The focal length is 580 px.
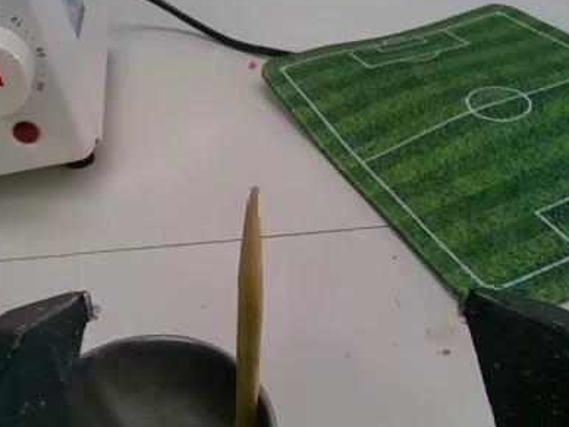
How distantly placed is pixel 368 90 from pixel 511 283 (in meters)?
0.186

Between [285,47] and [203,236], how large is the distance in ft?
0.715

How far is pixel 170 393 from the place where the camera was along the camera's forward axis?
16.3 centimetres

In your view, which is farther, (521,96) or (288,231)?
(521,96)

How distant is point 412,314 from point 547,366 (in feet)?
0.602

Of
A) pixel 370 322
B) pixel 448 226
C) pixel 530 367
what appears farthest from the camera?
pixel 448 226

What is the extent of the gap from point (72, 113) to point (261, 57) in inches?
7.48

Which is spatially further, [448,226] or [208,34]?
[208,34]

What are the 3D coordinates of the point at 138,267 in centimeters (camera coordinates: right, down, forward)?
(-7.5, 2.8, 29.3)

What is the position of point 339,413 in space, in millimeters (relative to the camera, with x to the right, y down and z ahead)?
(21, 77, 220)

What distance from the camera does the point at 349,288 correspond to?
27.2 centimetres

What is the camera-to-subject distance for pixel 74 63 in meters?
0.302

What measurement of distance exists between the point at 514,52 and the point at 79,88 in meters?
0.298

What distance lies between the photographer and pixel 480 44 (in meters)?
0.438

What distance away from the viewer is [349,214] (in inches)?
12.35

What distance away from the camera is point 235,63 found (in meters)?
0.453

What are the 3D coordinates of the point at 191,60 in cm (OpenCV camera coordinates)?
(-7.4, -11.9, 46.1)

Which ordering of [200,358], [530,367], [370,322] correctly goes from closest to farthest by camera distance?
[530,367] < [200,358] < [370,322]

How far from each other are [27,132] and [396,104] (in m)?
0.225

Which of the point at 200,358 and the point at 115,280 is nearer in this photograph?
the point at 200,358

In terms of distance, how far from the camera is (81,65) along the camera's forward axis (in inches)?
12.43

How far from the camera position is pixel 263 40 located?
1.569ft

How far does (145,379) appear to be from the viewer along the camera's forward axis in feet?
0.523
